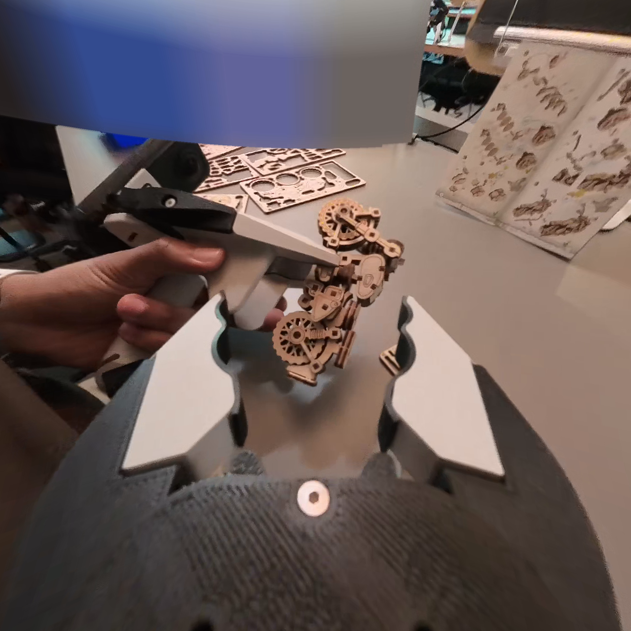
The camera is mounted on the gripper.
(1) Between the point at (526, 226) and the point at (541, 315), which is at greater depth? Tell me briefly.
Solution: That would be the point at (526, 226).
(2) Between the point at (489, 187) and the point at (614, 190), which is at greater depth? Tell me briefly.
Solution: That would be the point at (489, 187).
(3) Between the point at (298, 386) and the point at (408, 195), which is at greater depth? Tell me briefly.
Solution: That would be the point at (408, 195).
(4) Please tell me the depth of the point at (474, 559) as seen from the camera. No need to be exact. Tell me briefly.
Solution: The point at (474, 559) sits about 4cm away.
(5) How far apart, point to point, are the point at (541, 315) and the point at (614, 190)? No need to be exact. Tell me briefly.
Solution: It comes to 15cm.
